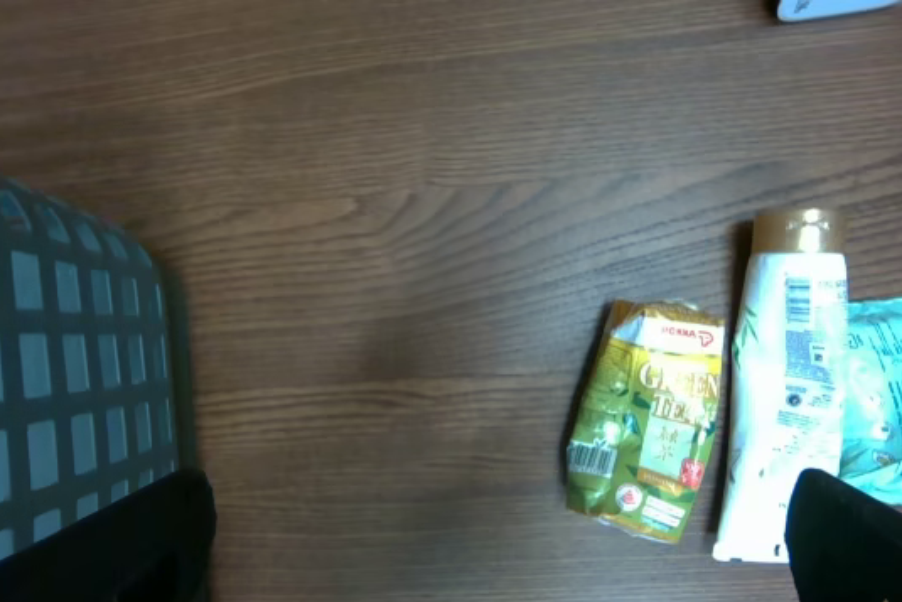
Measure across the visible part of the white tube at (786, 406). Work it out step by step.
Physical span ~ 20.5 cm
Edges: (771, 562), (805, 211)
Span in the image = sqrt((805 - 771)**2 + (562 - 211)**2) = 353 px
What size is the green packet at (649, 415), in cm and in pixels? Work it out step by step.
Physical span ~ 12.8 cm
Edges: (616, 525), (683, 304)
Span in the image = sqrt((683 - 616)**2 + (525 - 304)**2) = 231 px
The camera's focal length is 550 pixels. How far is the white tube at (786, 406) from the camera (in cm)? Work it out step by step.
Depth = focal length * physical span / span in the image = 550 * 20.5 / 353 = 31.9 cm
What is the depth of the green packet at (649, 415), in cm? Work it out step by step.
Depth = focal length * physical span / span in the image = 550 * 12.8 / 231 = 30.5 cm
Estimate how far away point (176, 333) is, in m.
0.365
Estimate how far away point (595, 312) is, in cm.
35.3
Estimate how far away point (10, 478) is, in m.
0.204
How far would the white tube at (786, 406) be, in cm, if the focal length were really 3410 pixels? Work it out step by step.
Depth = focal length * physical span / span in the image = 3410 * 20.5 / 353 = 198.0 cm
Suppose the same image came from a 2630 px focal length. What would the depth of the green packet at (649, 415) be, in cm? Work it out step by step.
Depth = focal length * physical span / span in the image = 2630 * 12.8 / 231 = 145.7 cm
